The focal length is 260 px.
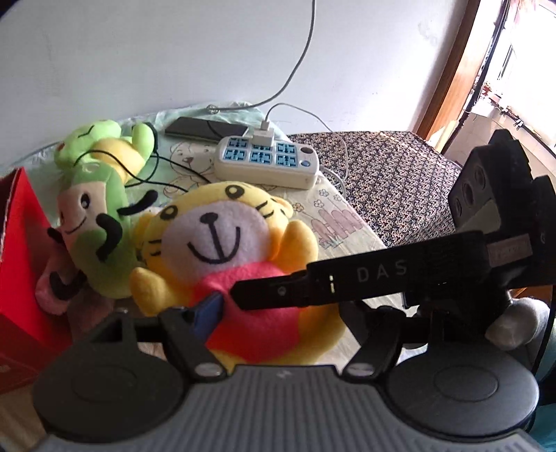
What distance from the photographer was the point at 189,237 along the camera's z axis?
165mm

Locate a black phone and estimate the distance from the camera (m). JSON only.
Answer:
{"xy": [205, 128], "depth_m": 0.480}

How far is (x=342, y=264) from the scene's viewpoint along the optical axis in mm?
105

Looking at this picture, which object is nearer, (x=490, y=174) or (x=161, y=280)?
(x=490, y=174)

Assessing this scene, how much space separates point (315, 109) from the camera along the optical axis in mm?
766

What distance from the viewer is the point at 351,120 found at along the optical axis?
87.6 cm

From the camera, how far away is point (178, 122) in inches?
18.95

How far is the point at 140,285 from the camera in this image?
0.459 ft

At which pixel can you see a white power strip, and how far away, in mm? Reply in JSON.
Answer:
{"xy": [267, 160], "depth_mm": 392}

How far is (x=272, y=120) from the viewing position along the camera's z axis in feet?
2.36

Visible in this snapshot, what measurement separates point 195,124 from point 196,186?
0.19 m

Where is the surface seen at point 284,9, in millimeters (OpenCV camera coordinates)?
(-7, -546, 465)

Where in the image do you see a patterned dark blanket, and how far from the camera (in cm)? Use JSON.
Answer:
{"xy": [388, 174], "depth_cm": 75.2}

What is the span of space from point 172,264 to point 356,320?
12.1 cm

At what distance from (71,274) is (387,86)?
3.456ft

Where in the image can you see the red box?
(21, 264)

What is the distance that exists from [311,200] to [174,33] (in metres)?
0.47

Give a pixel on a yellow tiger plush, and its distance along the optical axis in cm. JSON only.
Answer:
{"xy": [222, 236], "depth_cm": 16.8}

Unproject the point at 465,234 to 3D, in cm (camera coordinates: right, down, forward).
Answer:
(7.1, 0.1, 8.6)

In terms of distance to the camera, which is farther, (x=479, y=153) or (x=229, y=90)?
(x=229, y=90)

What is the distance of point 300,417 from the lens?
4.4 cm
